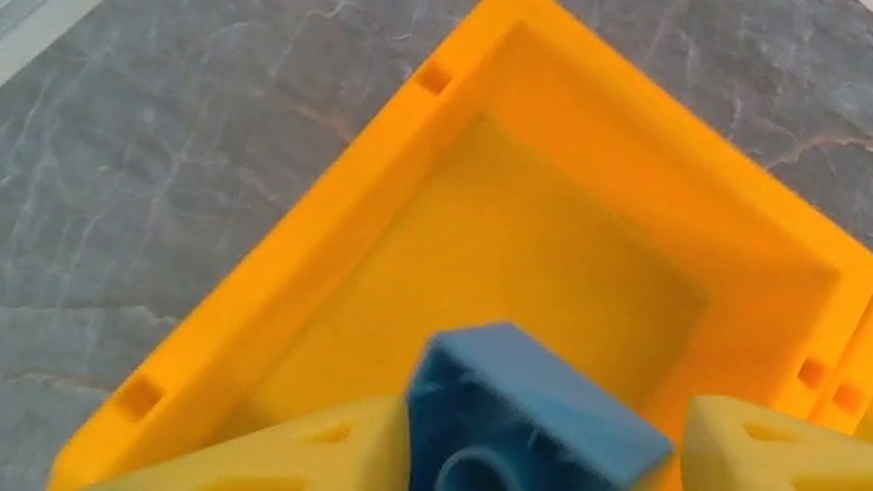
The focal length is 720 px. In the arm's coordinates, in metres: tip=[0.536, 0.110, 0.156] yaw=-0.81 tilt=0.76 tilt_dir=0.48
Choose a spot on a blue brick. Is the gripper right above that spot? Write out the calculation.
Blue brick: at (508, 427)
Going straight down, the gripper lands at: (544, 429)
Gap right in the image ≈ -0.004 m
Gap up in the image ≈ 0.000 m
Image right, in the arm's axes = (cos(yaw), sin(yaw)) = (cos(-0.81), sin(-0.81)) = (0.689, -0.724)
Image up, in the arm's axes = (-sin(yaw), cos(yaw)) = (0.724, 0.689)
Move = gap right · image right + gap up · image up = -0.004 · (0.689, -0.724) + 0.000 · (0.724, 0.689) = (-0.003, 0.003) m
New position = tip + move = (0.536, 0.110) + (-0.003, 0.003) = (0.533, 0.113) m
Length of the move = √((-0.003)² + 0.003²) = 0.004 m
Lined up (within 0.02 m)? 0.004 < 0.02, so yes
